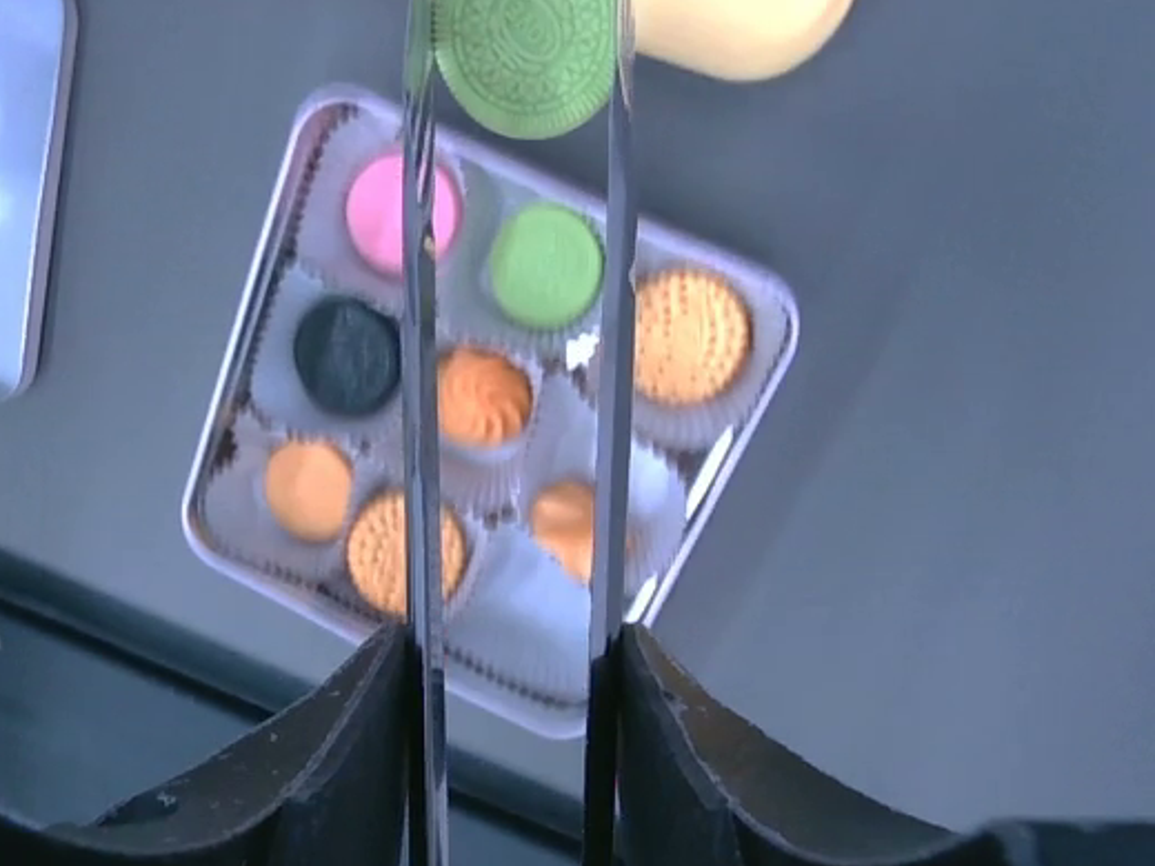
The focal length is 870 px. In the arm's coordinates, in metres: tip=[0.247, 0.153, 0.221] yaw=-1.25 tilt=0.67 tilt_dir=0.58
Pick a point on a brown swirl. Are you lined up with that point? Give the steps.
Brown swirl: at (485, 391)
Going straight down, the gripper lands at: (621, 464)
Error right in the picture: about -0.053 m
Error up in the picture: about 0.026 m
Picture right, in the arm's axes = (cos(yaw), sin(yaw)) = (cos(-1.25), sin(-1.25)) = (0.315, -0.949)
Picture up, in the arm's axes = (-sin(yaw), cos(yaw)) = (0.949, 0.315)
Move = error right * picture right + error up * picture up = -0.053 * (0.315, -0.949) + 0.026 * (0.949, 0.315) = (0.008, 0.058) m
Target = tip + move = (0.247, 0.153) + (0.008, 0.058) = (0.255, 0.211) m
Length of the move = sqrt(0.008^2 + 0.058^2) = 0.059 m
Lined up (within 0.02 m)? 0.059 >= 0.02, so no
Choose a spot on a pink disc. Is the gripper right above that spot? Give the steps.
Pink disc: at (376, 192)
Going straight down, the gripper lands at: (621, 464)
Error right in the picture: about -0.096 m
Error up in the picture: about 0.099 m
Picture right, in the arm's axes = (cos(yaw), sin(yaw)) = (cos(-1.25), sin(-1.25)) = (0.315, -0.949)
Picture up, in the arm's axes = (-sin(yaw), cos(yaw)) = (0.949, 0.315)
Move = error right * picture right + error up * picture up = -0.096 * (0.315, -0.949) + 0.099 * (0.949, 0.315) = (0.064, 0.122) m
Target = tip + move = (0.247, 0.153) + (0.064, 0.122) = (0.311, 0.275) m
Length of the move = sqrt(0.064^2 + 0.122^2) = 0.138 m
Lined up (within 0.02 m)? 0.138 >= 0.02, so no
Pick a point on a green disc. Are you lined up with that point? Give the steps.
Green disc: at (525, 47)
Going straight down, the gripper lands at: (621, 464)
Error right in the picture: about -0.002 m
Error up in the picture: about 0.098 m
Picture right, in the arm's axes = (cos(yaw), sin(yaw)) = (cos(-1.25), sin(-1.25)) = (0.315, -0.949)
Picture up, in the arm's axes = (-sin(yaw), cos(yaw)) = (0.949, 0.315)
Move = error right * picture right + error up * picture up = -0.002 * (0.315, -0.949) + 0.098 * (0.949, 0.315) = (0.092, 0.033) m
Target = tip + move = (0.247, 0.153) + (0.092, 0.033) = (0.339, 0.186) m
Length of the move = sqrt(0.092^2 + 0.033^2) = 0.098 m
Lined up (within 0.02 m)? 0.098 >= 0.02, so no
